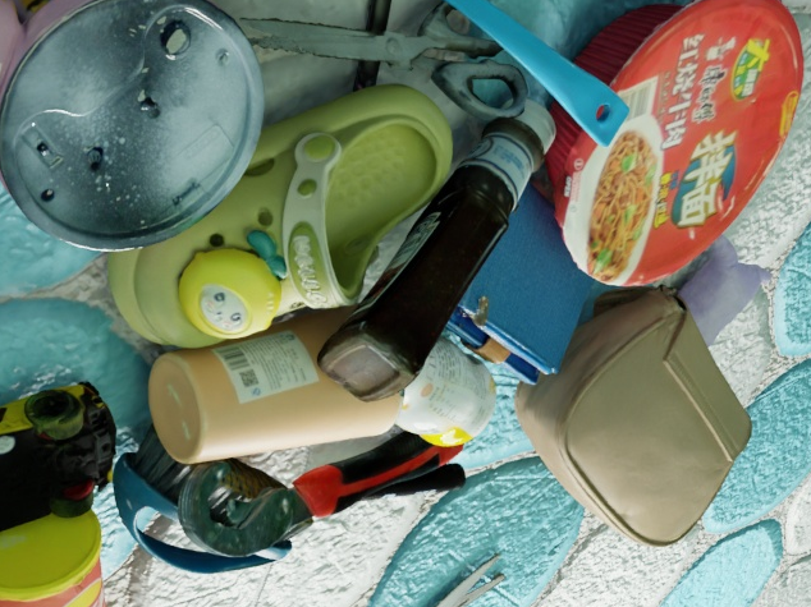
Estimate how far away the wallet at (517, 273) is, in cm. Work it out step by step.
Edges: (550, 204), (469, 347)
Real span parallel to the image plane ≈ 10.3 cm
Span in the image = sqrt((550 - 469)^2 + (347 - 204)^2) = 164 px
Focal length ≈ 1170 px
Distance = focal length * real span / span in the image = 1170 * 10.3 / 164 = 73.5 cm
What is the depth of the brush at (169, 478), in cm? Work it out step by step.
Edges: (113, 476), (291, 546)
Real span parallel to the image plane ≈ 11.1 cm
Span in the image = sqrt((291 - 113)^2 + (546 - 476)^2) = 191 px
Distance = focal length * real span / span in the image = 1170 * 11.1 / 191 = 68.0 cm
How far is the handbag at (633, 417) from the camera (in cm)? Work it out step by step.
Edges: (568, 344), (723, 483)
Real span parallel to the image plane ≈ 15.4 cm
Span in the image = sqrt((723 - 568)^2 + (483 - 344)^2) = 208 px
Distance = focal length * real span / span in the image = 1170 * 15.4 / 208 = 86.6 cm
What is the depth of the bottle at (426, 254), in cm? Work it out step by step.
Edges: (549, 115), (346, 390)
Real span parallel to the image plane ≈ 18.3 cm
Span in the image = sqrt((549 - 346)^2 + (390 - 115)^2) = 342 px
Distance = focal length * real span / span in the image = 1170 * 18.3 / 342 = 62.6 cm
